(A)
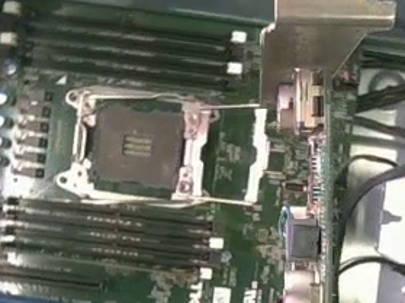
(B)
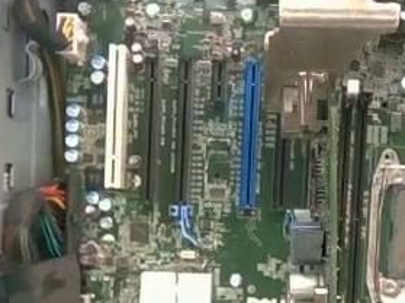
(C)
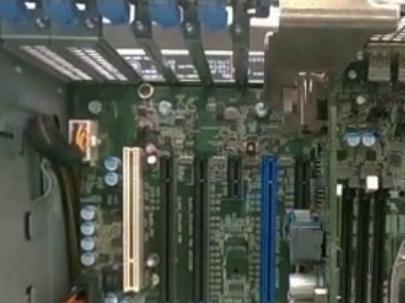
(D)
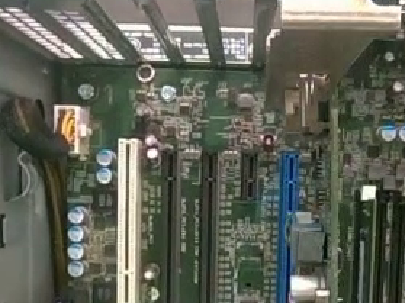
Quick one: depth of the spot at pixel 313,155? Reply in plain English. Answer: Estimated at 11.7 in.
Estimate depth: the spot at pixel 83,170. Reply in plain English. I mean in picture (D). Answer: I'd estimate 12.0 in.
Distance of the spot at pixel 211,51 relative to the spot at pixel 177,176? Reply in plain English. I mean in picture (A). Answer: I get 3.4 in.
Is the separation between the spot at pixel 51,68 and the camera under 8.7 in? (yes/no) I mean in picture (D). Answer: No.
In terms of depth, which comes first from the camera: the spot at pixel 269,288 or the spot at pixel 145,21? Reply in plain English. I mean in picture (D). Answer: The spot at pixel 145,21 is nearer the lens.
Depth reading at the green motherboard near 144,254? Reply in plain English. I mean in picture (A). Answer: About 15.3 in from the camera.
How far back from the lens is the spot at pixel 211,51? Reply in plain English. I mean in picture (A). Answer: I'd estimate 15.6 in.
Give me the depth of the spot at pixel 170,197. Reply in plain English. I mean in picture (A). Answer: Depth: 15.4 in.
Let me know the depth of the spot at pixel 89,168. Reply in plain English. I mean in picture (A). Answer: Somewhere near 15.7 in.
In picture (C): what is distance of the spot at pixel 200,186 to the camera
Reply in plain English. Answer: It's 13.9 in away.
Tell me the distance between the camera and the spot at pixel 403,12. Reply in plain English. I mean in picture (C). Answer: Somewhere near 8.8 in.
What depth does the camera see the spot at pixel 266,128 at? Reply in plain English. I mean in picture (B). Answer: Maybe 14.1 in.
